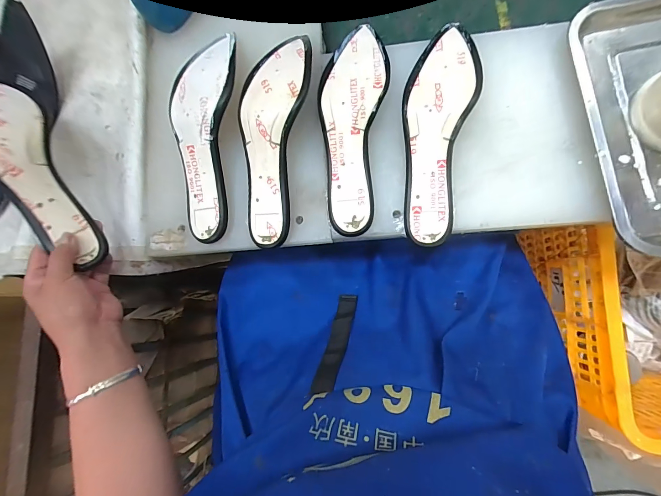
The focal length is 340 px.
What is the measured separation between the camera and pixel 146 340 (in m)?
0.697

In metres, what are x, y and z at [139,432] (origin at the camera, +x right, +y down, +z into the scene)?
(-0.190, 0.183, 0.335)

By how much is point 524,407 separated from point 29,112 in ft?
1.995

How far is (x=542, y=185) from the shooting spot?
387 mm

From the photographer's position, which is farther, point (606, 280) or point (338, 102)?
point (606, 280)

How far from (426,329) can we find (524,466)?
0.530 ft

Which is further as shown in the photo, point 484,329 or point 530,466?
point 484,329

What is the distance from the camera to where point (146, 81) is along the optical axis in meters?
0.454

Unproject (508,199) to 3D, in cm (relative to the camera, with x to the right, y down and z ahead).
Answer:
(20.7, -5.6, 39.1)

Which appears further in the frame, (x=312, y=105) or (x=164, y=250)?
(x=164, y=250)

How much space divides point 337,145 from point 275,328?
0.249 meters

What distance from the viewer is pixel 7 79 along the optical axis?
45.2cm

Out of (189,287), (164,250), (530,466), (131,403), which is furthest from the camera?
(189,287)

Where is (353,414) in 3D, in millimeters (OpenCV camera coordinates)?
(19, 141, 284)

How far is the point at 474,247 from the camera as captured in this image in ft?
1.513

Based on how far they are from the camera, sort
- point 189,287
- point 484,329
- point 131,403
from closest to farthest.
1. point 131,403
2. point 484,329
3. point 189,287

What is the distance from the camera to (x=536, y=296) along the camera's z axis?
466 millimetres

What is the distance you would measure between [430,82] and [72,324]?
455 mm

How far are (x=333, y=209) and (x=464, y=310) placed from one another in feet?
0.654

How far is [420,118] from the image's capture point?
38.2 cm

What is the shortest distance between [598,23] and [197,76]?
47.4 centimetres

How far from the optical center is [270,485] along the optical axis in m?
0.216

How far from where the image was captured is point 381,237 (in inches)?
16.23
